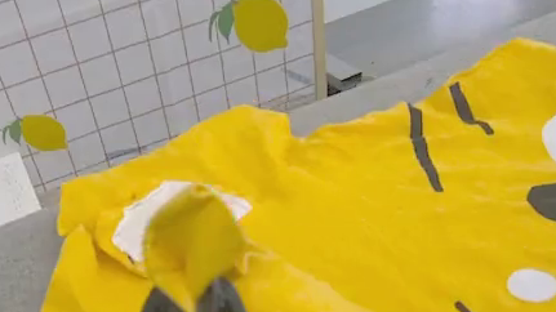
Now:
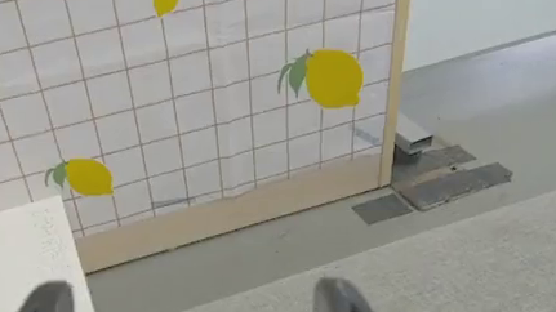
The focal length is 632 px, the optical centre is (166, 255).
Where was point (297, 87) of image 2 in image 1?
[227, 33]
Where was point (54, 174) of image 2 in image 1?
[11, 131]
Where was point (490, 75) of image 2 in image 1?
[420, 18]
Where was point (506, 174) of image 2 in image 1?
hidden
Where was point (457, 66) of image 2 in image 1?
[389, 14]
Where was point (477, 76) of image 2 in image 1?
[408, 21]
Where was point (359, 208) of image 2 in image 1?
hidden
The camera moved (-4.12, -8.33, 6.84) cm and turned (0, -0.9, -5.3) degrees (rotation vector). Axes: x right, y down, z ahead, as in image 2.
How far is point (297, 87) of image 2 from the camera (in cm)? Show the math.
Match in image 1: (227, 33)
Lens distortion: small
With the camera's turn undone = (227, 33) rotated by (0, 0.9, 5.3) degrees = (257, 40)
Shift in y = 40 - 87 = -47 px
Pixels from centre = 40 - 255 = -215 px
Depth = (focal length * move down - pixels from centre * move ahead) / shift = (632 * (-8.33) - (-215) * 6.84) / (-47) = (-5264.56 - (-1470.6)) / (-47) = -3793.96 / (-47) = 80.7 cm
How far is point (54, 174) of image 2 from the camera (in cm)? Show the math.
Match in image 1: (11, 131)
Lens distortion: small
With the camera's turn undone = (11, 131) rotated by (0, 0.9, 5.3) degrees = (34, 118)
Shift in y = 118 - 174 = -56 px
Pixels from centre = 118 - 255 = -137 px
Depth = (focal length * move down - pixels from centre * move ahead) / shift = (632 * (-8.33) - (-137) * 6.84) / (-56) = (-5264.56 - (-937.08)) / (-56) = -4327.48 / (-56) = 77.3 cm
